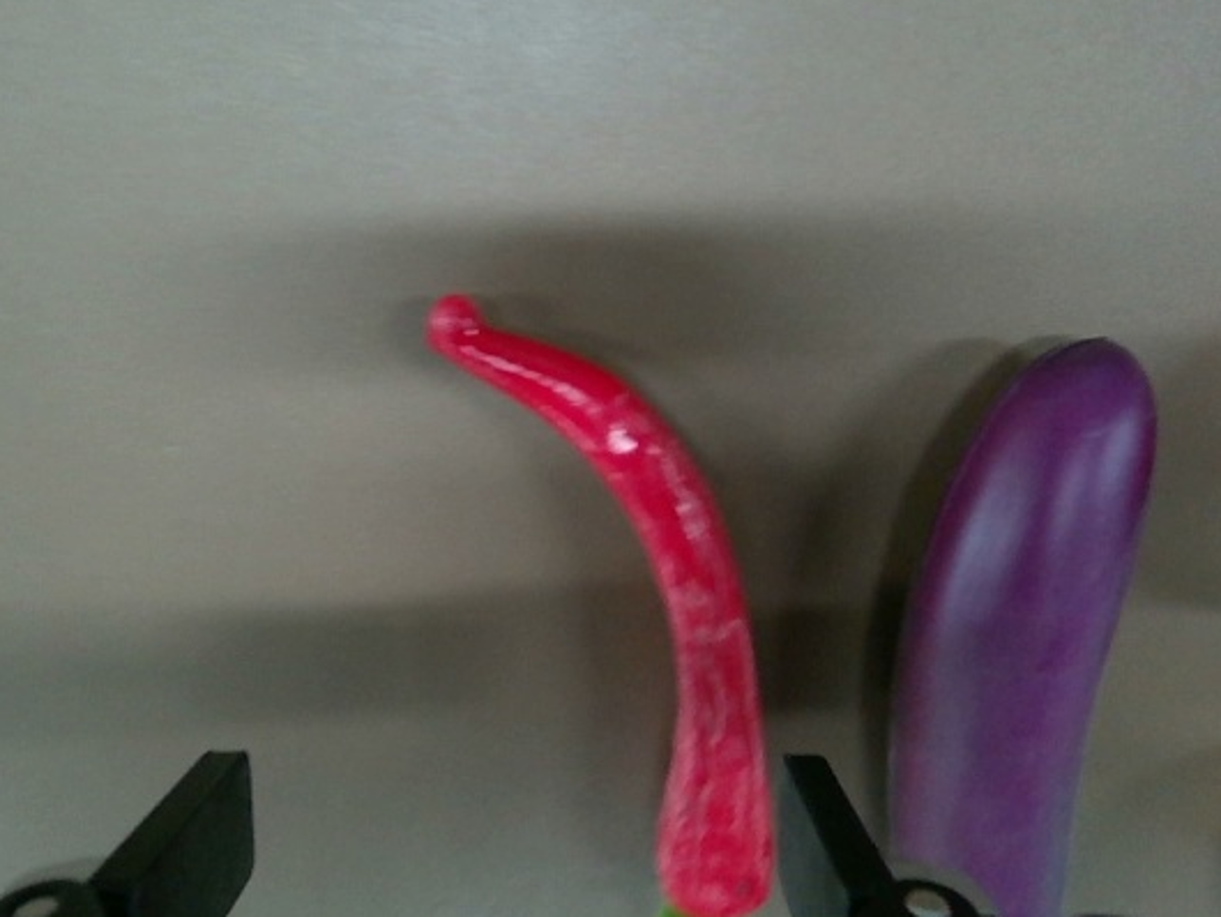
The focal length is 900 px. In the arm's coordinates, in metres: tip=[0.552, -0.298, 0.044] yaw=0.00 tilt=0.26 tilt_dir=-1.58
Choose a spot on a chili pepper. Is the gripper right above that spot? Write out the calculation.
Chili pepper: pixel (701, 588)
Going straight down, the gripper lands at: (530, 621)
Gap right in the image ≈ 0.037 m
Gap up in the image ≈ 0.019 m
Image right, in the arm's axes = (cos(yaw), sin(yaw)) = (cos(0.00), sin(0.00)) = (1.000, 0.000)
Image up, in the arm's axes = (-sin(yaw), cos(yaw)) = (0.000, 1.000)
Move = gap right * image right + gap up * image up = 0.037 * (1.000, 0.000) + 0.019 * (0.000, 1.000) = (0.037, 0.019) m
Goal = tip + move = (0.552, -0.298) + (0.037, 0.019) = (0.589, -0.279) m
Length of the move = sqrt(0.037^2 + 0.019^2) = 0.042 m
Lined up (within 0.02 m)? 0.042 >= 0.02, so no
